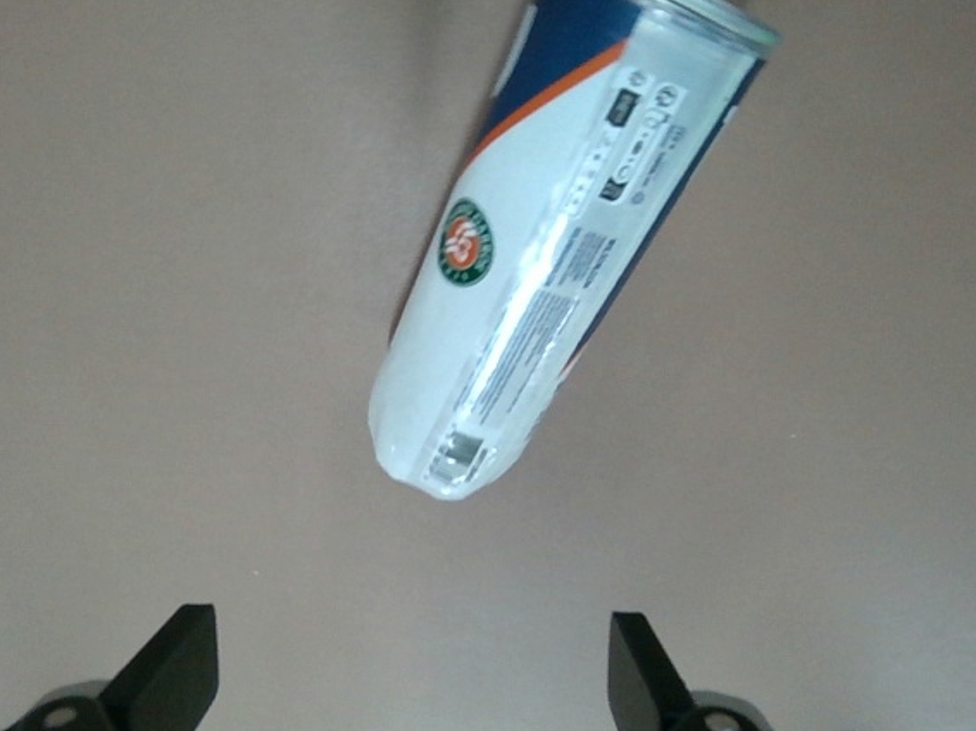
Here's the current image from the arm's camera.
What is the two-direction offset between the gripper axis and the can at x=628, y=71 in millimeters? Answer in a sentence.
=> Slide 58 mm right and 150 mm up.
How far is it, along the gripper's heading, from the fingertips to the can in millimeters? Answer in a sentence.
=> That'd be 33 mm.
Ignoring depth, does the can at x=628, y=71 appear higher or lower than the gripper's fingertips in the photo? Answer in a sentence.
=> In the photo, the can at x=628, y=71 appears higher than the gripper's fingertips.
